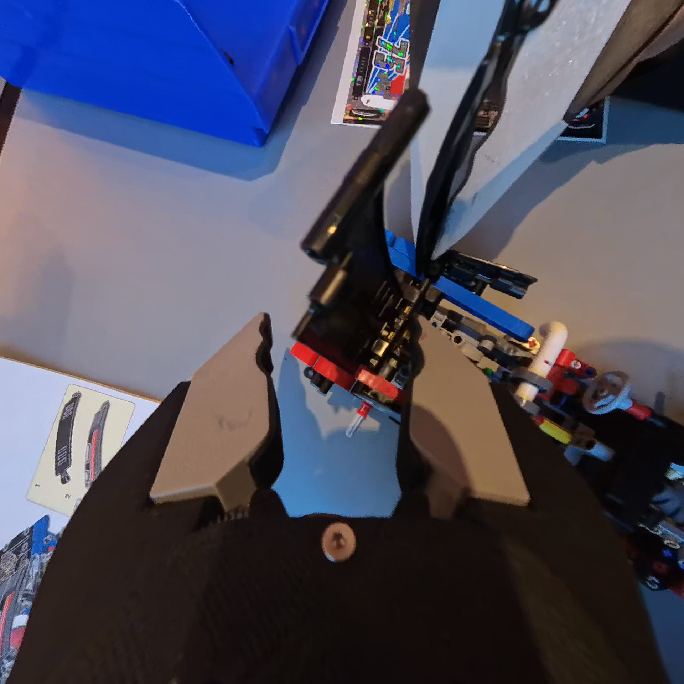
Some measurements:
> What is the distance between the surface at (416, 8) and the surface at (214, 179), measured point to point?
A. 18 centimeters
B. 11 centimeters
A. 18 centimeters
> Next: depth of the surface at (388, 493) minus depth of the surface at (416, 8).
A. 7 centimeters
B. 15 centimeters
A. 7 centimeters
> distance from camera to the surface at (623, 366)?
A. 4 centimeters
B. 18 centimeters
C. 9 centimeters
B. 18 centimeters
